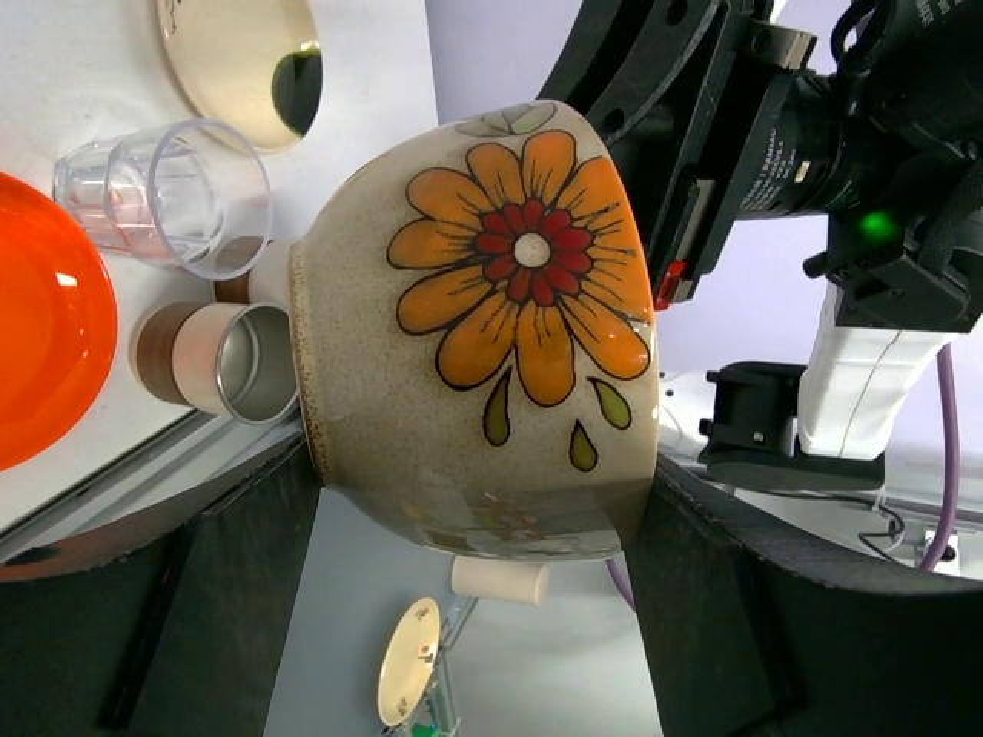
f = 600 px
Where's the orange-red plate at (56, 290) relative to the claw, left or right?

left

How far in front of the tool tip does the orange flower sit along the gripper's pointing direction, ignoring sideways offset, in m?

around 0.006 metres

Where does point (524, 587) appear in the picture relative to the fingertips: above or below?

below

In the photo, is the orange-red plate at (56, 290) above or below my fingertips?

above

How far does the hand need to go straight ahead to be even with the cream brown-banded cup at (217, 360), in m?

around 0.143 metres

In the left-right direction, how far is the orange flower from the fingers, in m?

right by 0.013 metres

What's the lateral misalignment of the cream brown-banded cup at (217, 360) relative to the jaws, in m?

left by 0.154 metres

